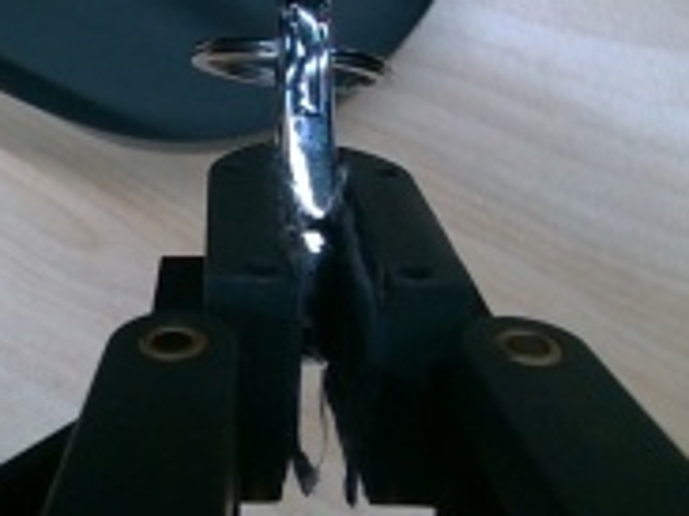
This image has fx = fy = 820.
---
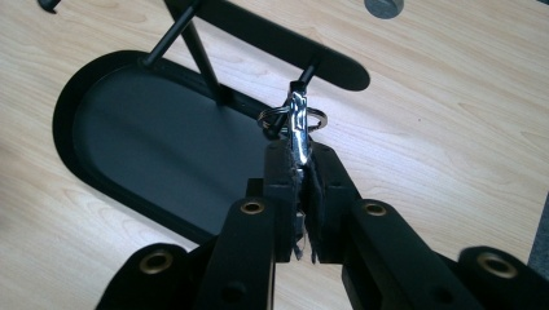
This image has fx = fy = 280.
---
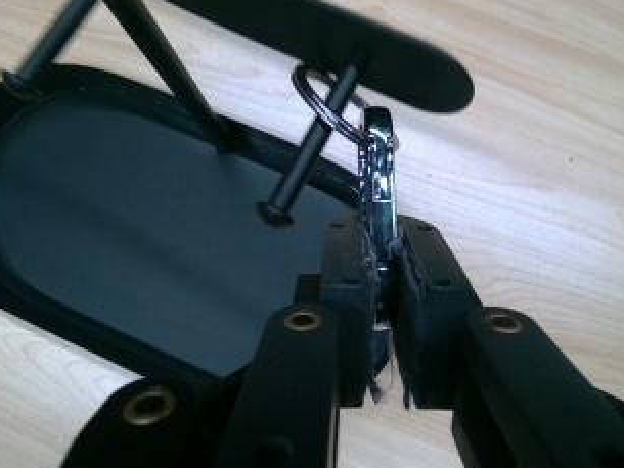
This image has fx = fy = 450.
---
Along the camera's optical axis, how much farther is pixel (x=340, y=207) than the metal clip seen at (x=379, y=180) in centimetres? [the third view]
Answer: 19.0
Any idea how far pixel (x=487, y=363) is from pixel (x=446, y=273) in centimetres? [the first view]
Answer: 1.1
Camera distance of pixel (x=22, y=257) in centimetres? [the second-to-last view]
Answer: 29.3
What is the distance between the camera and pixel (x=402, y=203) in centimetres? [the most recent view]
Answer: 28.3
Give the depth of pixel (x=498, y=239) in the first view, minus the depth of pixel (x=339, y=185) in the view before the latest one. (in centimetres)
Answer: 16.0
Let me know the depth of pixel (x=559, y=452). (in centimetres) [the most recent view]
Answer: 4.6
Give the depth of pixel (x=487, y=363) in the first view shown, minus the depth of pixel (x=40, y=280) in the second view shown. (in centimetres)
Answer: -21.4
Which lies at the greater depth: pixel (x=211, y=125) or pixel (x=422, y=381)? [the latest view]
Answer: pixel (x=211, y=125)
